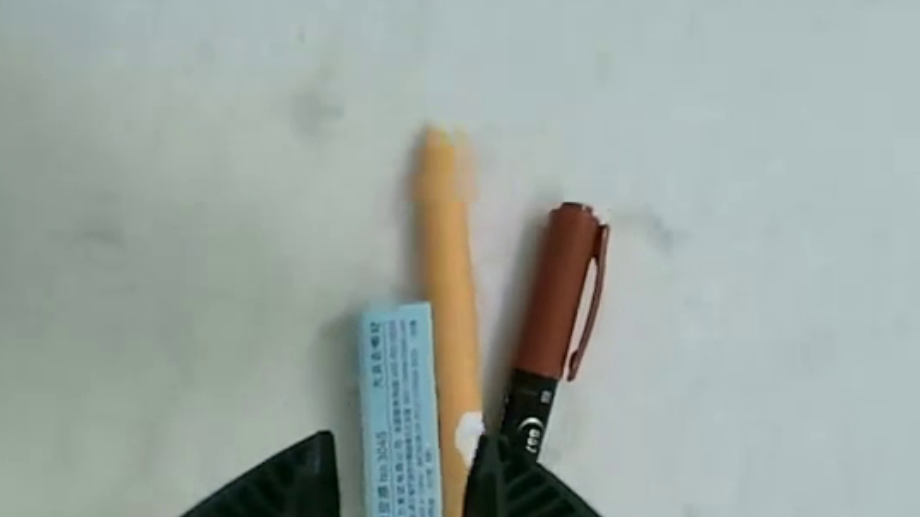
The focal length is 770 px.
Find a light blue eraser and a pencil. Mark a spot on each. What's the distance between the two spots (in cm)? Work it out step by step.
Light blue eraser: at (396, 334), depth ≈ 18.1 cm
Pencil: at (442, 189), depth ≈ 19.1 cm
Difference across the image ≈ 3.8 cm
Depth difference = 19.1 - 18.1 = 1.0 cm
Total distance = √(difference across the image² + depth difference²) = √(3.8² + 1.0²) = 3.9 cm
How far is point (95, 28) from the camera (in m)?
0.191
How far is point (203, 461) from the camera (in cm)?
18.6
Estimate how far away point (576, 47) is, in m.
0.205
